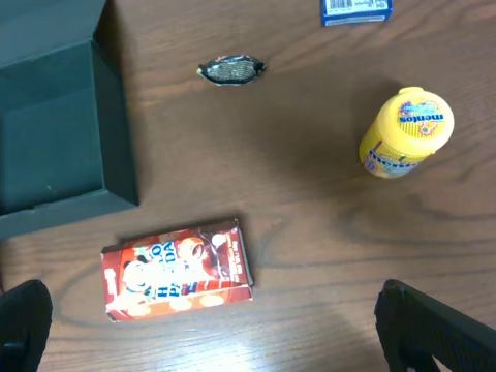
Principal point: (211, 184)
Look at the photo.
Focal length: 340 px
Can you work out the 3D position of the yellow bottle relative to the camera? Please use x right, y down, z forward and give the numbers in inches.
(6.4, -1.7, 10.6)
